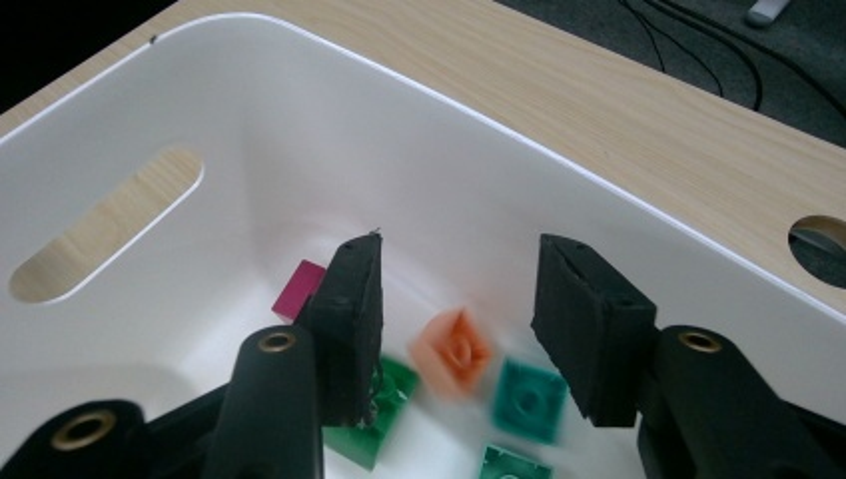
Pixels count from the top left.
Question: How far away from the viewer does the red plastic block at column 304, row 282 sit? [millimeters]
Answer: Close to 226 mm.

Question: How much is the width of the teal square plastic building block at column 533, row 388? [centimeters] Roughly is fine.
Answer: 3 cm, roughly.

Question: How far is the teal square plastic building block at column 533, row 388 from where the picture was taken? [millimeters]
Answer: Depth: 208 mm.

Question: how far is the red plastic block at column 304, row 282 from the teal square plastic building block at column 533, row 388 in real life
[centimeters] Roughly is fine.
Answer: They're about 13 cm apart.

